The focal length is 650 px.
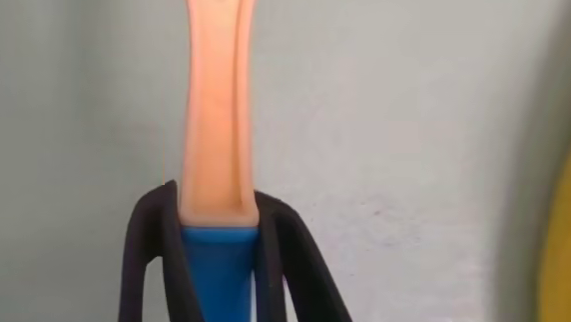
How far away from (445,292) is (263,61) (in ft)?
0.287

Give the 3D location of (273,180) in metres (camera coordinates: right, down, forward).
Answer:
(-0.004, 0.006, 0.196)

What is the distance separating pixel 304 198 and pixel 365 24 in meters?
0.054

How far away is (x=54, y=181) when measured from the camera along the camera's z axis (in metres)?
0.186

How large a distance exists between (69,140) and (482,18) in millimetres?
128

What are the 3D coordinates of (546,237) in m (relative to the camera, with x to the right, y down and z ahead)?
(0.074, 0.023, 0.201)

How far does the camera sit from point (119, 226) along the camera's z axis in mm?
188

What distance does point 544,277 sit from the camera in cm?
19.7

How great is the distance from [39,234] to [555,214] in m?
0.150

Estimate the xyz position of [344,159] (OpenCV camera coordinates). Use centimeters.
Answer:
(1.7, 0.0, 19.9)

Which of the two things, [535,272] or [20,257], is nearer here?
[20,257]

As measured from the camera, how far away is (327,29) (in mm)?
201

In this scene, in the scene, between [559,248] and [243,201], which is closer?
[243,201]

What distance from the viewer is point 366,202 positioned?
19.9 centimetres

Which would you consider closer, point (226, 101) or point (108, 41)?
point (226, 101)

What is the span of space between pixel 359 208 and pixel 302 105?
0.035 m

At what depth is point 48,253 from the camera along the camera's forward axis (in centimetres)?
18.4

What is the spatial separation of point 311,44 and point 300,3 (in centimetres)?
1.3

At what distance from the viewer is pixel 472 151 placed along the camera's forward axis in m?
0.205

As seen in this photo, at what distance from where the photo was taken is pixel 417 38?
0.672 feet

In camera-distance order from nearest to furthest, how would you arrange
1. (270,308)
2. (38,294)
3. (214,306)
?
(270,308) → (214,306) → (38,294)

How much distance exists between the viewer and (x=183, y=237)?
0.130 m

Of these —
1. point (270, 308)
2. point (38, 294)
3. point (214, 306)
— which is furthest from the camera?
point (38, 294)
